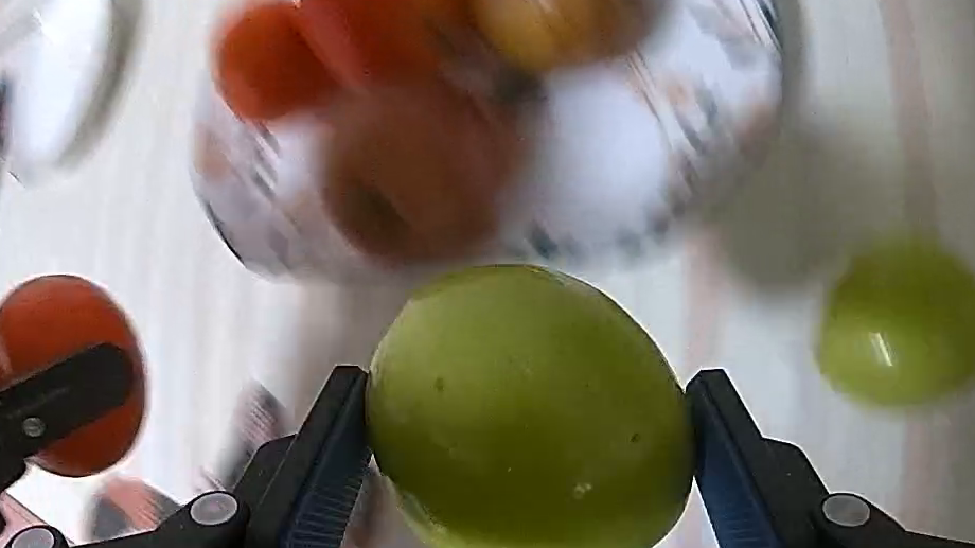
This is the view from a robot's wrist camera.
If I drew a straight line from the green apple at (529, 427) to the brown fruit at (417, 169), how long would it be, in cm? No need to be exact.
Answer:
~13 centimeters
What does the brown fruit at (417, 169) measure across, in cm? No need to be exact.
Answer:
~6 centimeters
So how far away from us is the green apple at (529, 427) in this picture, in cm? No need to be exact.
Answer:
~9 centimeters
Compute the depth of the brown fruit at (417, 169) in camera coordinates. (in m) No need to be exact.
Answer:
~0.21 meters
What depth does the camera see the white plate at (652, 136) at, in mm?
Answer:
~239 millimeters
